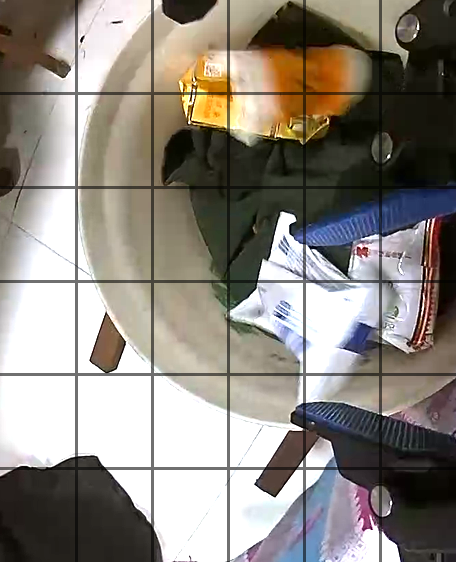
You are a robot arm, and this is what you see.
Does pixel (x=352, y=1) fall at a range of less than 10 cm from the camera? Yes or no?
no

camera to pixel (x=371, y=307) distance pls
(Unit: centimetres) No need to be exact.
About 19 cm.

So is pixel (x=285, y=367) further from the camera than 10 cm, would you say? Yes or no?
yes

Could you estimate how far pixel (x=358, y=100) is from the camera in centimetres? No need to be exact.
Maybe 24 cm.

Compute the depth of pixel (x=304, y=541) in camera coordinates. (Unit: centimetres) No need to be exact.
Estimated at 20 cm.

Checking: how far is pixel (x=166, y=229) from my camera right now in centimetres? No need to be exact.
Around 28 cm.

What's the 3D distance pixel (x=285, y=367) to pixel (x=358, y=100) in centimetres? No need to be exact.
About 17 cm apart.

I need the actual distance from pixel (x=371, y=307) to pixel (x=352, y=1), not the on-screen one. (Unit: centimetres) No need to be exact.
Straight line: 18 cm.

